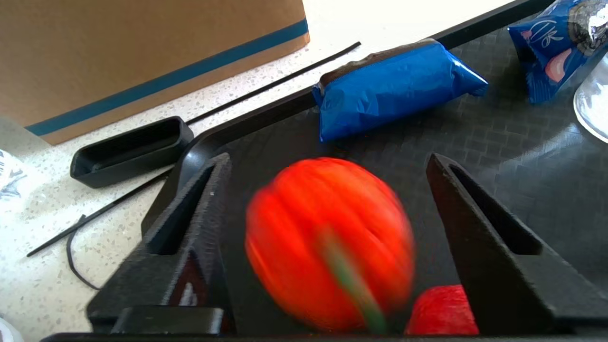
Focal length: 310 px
The black tray at (522, 156) is at a depth of 20.7 centimeters.
The cardboard box at (142, 47) is at a depth of 25.5 centimeters.
The small black dish at (128, 149) is at a depth of 27.2 centimeters.
The spot at (23, 324) is at a depth of 22.0 centimeters.
The spot at (152, 22) is at a depth of 24.2 centimeters.
The spot at (469, 154) is at a depth of 21.5 centimeters.
When the spot at (580, 308) and the spot at (425, 217) are compared by distance to the camera, the closer is the spot at (580, 308).
